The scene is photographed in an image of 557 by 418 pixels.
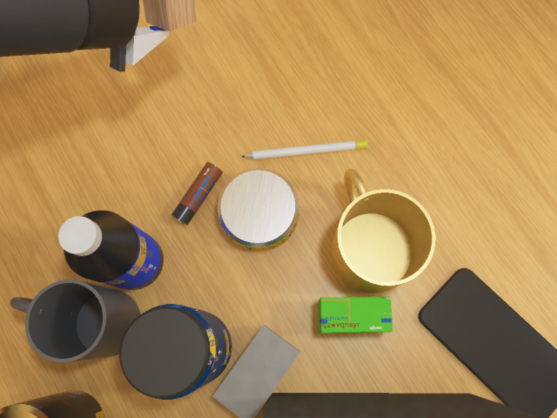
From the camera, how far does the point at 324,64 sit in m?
0.638

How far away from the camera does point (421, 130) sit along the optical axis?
61.6 cm

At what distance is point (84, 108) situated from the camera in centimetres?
63.4

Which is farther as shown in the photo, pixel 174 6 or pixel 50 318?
pixel 50 318

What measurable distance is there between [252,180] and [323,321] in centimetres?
16.2

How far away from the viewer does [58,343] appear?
1.693 feet

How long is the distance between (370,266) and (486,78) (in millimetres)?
259

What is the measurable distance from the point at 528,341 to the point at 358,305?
186 mm

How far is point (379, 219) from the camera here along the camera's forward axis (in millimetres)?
591

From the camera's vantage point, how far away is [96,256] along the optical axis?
0.456 meters

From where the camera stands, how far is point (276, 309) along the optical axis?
57.7 centimetres

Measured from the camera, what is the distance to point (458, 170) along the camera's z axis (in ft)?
1.983

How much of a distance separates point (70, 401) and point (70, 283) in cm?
11.5

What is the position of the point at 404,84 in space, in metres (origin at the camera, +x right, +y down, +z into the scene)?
(0.145, -0.143, 0.629)

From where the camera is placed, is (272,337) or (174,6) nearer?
(174,6)

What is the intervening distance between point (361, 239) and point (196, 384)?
0.239 metres

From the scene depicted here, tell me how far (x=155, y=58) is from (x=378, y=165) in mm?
287

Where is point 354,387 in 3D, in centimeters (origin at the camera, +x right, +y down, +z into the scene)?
(7.8, 18.1, 55.7)

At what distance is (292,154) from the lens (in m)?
0.607

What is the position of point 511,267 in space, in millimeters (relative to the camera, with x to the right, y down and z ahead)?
(248, 62, 579)
